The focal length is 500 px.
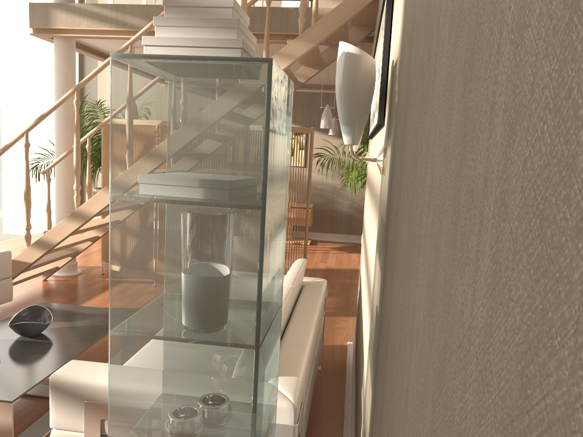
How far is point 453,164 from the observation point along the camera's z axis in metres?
0.42

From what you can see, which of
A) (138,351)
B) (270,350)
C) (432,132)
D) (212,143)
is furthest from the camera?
(270,350)

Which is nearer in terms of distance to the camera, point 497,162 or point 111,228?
point 497,162

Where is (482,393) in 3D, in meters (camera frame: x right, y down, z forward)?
(0.11, 0.10, 0.29)

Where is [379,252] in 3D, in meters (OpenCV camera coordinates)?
(0.24, 0.10, 1.39)

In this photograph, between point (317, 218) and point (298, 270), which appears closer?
point (298, 270)

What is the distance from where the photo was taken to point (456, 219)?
395 mm

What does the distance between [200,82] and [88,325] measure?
2428 mm

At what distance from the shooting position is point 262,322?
3.79 feet

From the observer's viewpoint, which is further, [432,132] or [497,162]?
[432,132]

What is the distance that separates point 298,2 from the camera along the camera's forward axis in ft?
22.2

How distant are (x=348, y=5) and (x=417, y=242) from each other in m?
3.22

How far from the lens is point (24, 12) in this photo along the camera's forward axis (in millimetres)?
6955

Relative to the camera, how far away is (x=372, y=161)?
1.40 metres

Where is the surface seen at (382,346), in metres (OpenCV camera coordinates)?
(0.19, 0.27, 1.05)

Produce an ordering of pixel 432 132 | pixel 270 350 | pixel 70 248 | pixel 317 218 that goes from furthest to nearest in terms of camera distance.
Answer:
pixel 317 218 → pixel 70 248 → pixel 270 350 → pixel 432 132

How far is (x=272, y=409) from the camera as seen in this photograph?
144 centimetres

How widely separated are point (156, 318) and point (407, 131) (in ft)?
2.32

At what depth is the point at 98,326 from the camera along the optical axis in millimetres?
3047

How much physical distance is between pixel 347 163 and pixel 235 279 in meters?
6.68

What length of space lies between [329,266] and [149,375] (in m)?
5.26

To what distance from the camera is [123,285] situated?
1.16 metres

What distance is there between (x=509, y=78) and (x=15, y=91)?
7850 millimetres
